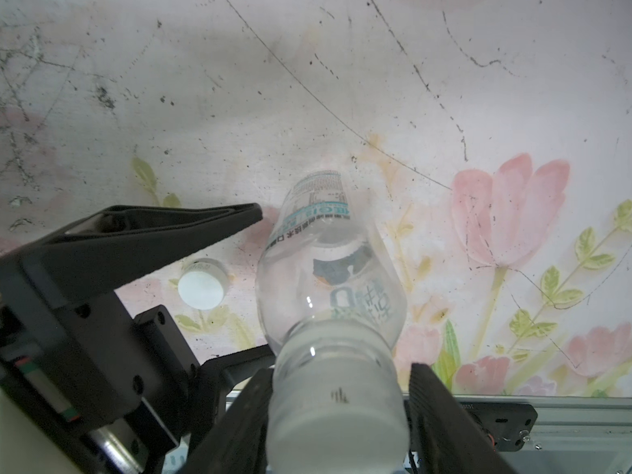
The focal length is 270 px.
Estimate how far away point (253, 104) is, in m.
0.199
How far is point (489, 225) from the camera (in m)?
0.246
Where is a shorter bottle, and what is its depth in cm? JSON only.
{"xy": [323, 393], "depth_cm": 7.3}
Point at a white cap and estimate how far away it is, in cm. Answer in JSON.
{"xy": [204, 278], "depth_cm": 23.6}
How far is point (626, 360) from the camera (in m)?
0.320
